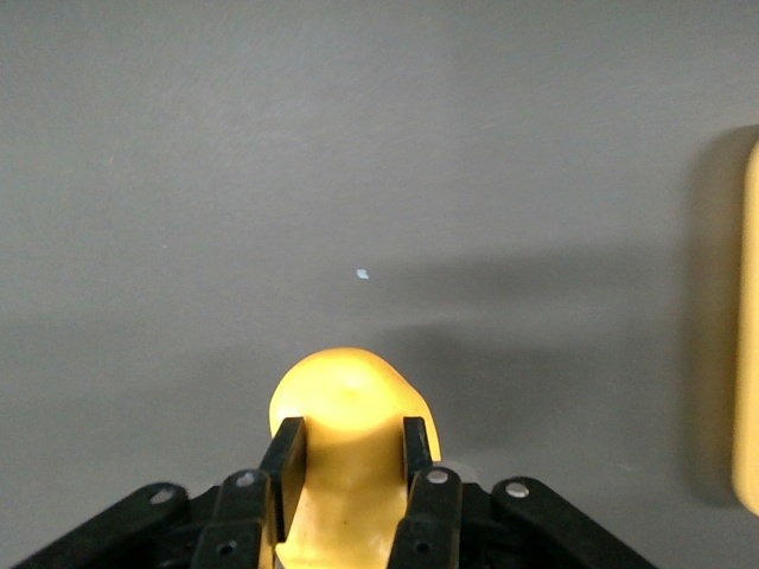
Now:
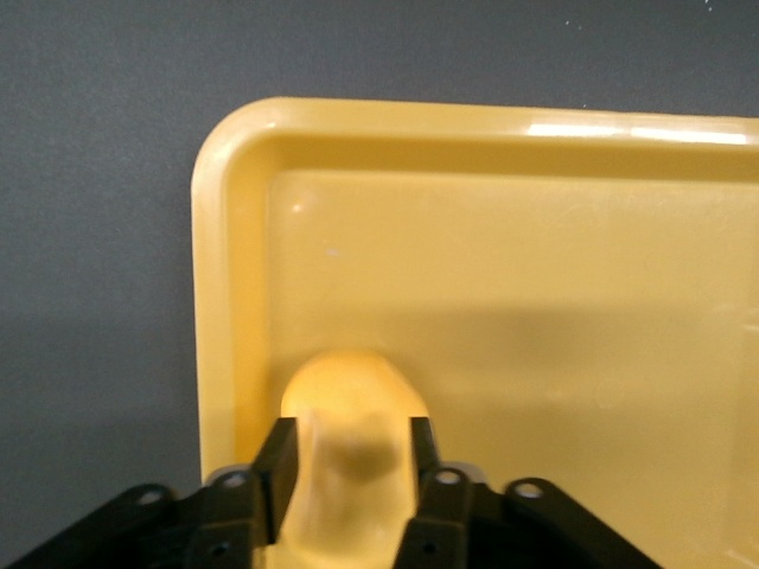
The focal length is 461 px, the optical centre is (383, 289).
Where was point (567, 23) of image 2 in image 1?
out of view
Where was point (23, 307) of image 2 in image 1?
[585, 274]
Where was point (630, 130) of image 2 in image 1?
out of view
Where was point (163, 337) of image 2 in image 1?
[678, 286]
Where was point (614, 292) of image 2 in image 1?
out of view
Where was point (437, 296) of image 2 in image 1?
out of view
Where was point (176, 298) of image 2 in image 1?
[689, 257]
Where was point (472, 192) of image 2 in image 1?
out of view
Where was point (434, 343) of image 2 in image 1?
out of view
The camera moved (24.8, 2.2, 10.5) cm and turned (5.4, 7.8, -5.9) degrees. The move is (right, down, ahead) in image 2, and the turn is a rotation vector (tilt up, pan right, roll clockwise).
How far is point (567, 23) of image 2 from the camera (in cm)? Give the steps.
In image 1: out of view, so can't triangulate
Depth ≈ 21.3 cm
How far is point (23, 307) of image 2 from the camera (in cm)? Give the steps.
In image 1: (585, 274)
Lens distortion: small
Without the rotation = (585, 274) rotated by (-5.4, -7.8, 5.9) degrees = (513, 334)
Parallax in x = 513 − 23 = 490 px
Pixels from centre = 513 − 383 = 130 px
Depth = (focal length × move right − pixels from centre × move ahead) / parallax = (461 × 24.8 − 130 × 10.5) / 490 = (11432.8 − 1365) / 490 = 10067.8 / 490 = 20.5 cm
